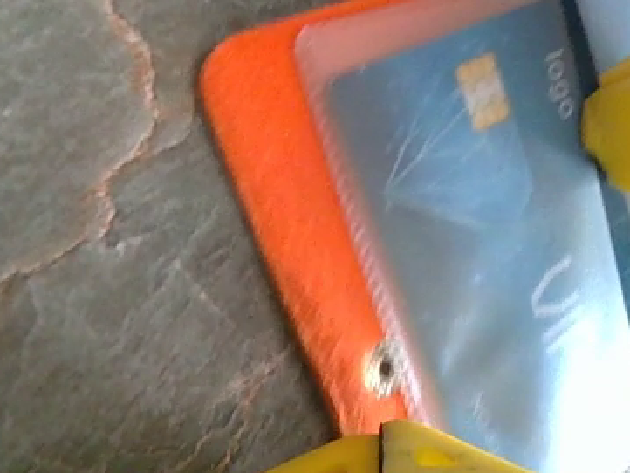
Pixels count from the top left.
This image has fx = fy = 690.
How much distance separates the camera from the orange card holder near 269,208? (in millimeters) Roughly 92 mm from the viewpoint.
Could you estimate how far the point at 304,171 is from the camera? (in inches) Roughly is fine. I'd estimate 4 in.
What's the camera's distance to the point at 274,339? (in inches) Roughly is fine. Close to 4 in.
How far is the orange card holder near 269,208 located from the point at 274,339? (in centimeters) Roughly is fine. Somewhere around 2 cm.
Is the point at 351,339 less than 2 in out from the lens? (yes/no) no
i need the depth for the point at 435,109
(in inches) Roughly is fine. Looks like 4 in.
